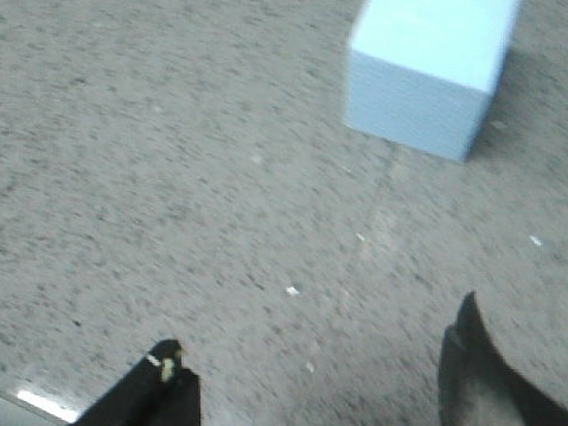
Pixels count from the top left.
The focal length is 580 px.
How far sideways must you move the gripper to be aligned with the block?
right by 4.8cm
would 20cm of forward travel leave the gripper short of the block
no
